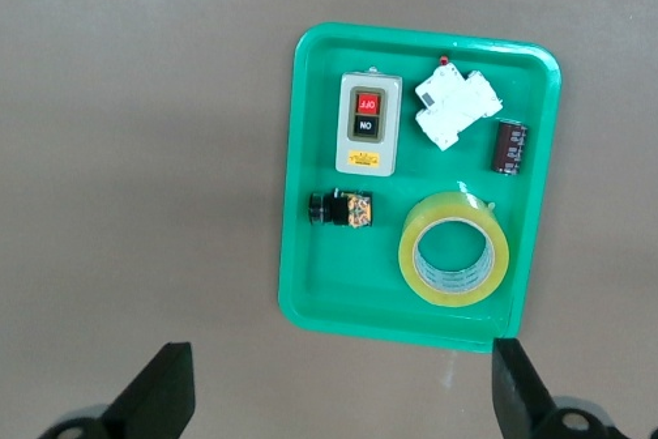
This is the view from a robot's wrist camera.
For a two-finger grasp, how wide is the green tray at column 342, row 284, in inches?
Probably around 10.4 in.
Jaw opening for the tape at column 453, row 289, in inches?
Probably around 4.3 in.
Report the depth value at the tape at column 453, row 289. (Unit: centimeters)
53.3 cm from the camera.
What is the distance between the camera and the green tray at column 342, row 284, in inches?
22.8 in from the camera.
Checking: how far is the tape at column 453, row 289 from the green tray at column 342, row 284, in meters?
0.129 m
